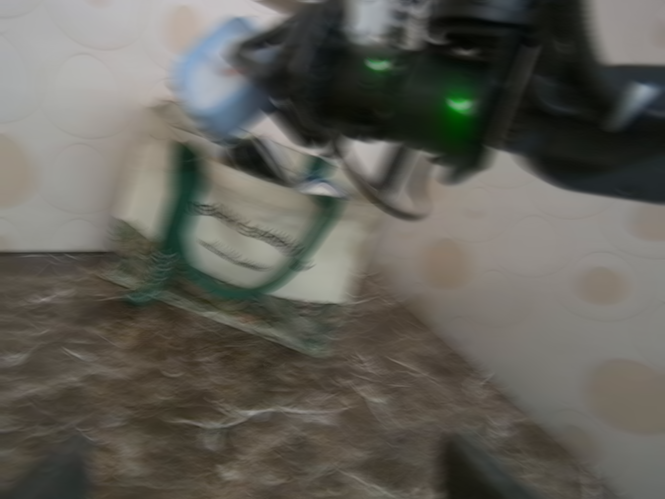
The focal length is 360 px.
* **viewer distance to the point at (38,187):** 43.3 centimeters
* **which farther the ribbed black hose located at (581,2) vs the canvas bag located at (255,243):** the canvas bag
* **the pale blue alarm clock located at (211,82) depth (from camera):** 27.5 centimeters
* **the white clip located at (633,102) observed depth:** 18.9 centimeters
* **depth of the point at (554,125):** 20.2 centimeters
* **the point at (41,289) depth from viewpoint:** 38.9 centimeters
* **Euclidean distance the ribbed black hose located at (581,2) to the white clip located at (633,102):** 5.2 centimeters
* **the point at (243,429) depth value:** 37.1 centimeters
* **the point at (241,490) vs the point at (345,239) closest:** the point at (241,490)
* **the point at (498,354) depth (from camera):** 75.9 centimeters
